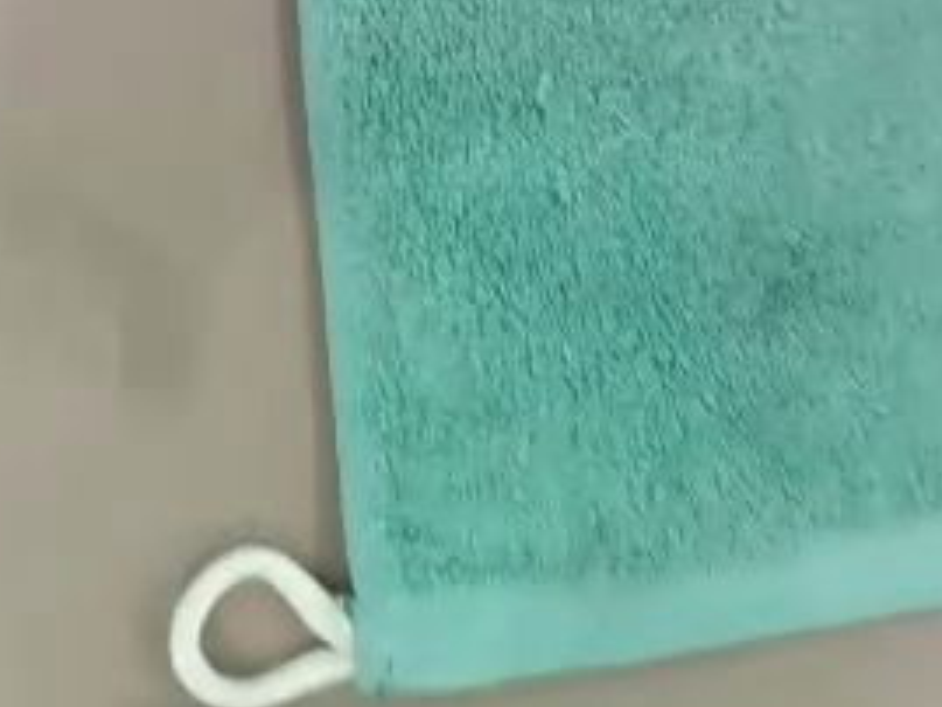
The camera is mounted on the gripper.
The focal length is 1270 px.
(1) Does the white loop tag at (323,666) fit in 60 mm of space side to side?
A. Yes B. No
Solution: A.
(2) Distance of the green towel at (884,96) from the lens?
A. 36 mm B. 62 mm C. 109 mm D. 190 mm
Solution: D.
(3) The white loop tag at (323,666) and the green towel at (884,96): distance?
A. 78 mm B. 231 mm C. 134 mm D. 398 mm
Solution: C.
